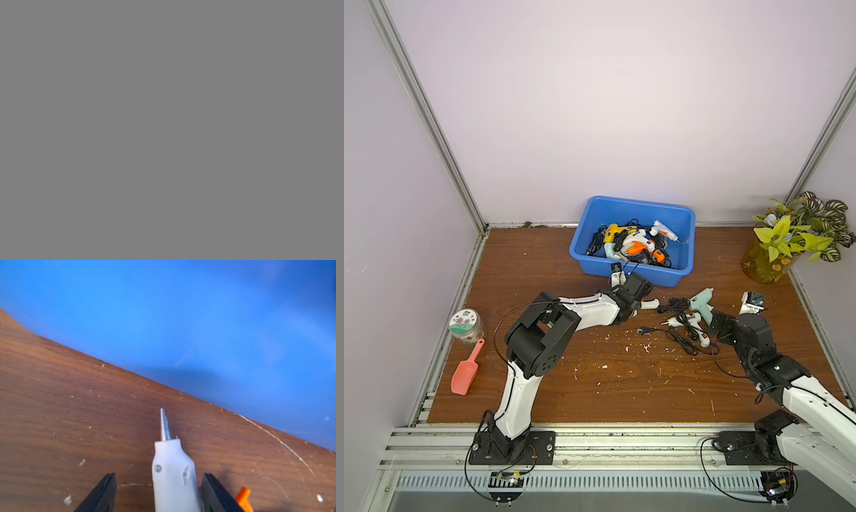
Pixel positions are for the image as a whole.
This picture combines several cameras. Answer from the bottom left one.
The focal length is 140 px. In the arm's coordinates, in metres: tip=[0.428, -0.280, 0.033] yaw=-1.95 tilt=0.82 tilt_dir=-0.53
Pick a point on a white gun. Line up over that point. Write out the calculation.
White gun: at (172, 473)
Going straight down, the gripper lands at: (156, 475)
Offset right in the image ~ 0.007 m
Offset up in the image ~ 0.004 m
Image right, in the arm's axes = (cos(yaw), sin(yaw)) = (cos(-1.95), sin(-1.95)) = (-0.370, -0.929)
Image up, in the arm's axes = (-sin(yaw), cos(yaw)) = (0.929, -0.370)
Move = offset right * image right + offset up * image up = 0.007 * (-0.370, -0.929) + 0.004 * (0.929, -0.370) = (0.001, -0.008) m
Goal = tip + move = (0.428, -0.280) + (0.001, -0.008) = (0.429, -0.288) m
Distance to move = sqrt(0.001**2 + (-0.008)**2) = 0.008 m
Lined up before the move (within 0.02 m)? 0.008 < 0.02, so yes
